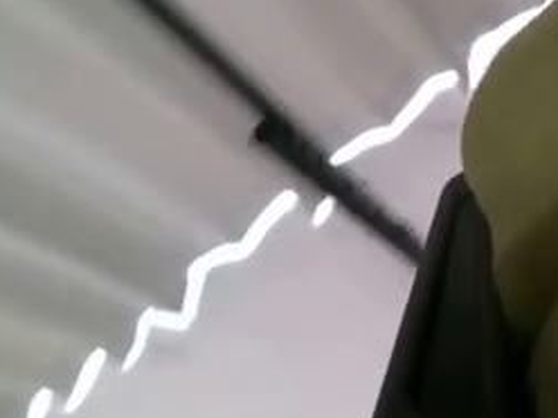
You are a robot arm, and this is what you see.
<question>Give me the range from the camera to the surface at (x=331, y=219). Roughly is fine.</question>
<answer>5 feet</answer>
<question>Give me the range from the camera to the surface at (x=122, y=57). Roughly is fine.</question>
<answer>4 feet</answer>
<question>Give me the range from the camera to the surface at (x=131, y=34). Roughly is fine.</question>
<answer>4 feet</answer>
